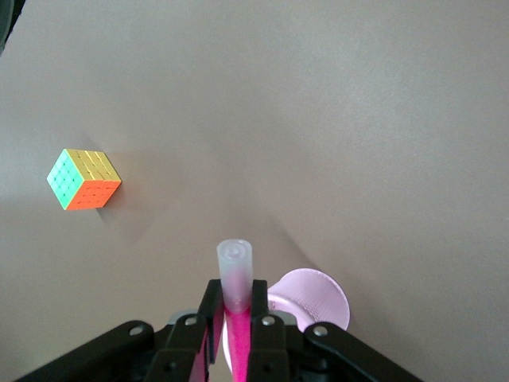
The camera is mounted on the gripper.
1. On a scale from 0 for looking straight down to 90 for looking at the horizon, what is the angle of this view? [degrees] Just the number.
27
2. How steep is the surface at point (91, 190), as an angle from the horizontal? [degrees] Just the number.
89
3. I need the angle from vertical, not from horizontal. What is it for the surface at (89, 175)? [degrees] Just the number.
0
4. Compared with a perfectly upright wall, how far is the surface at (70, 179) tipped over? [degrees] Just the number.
89
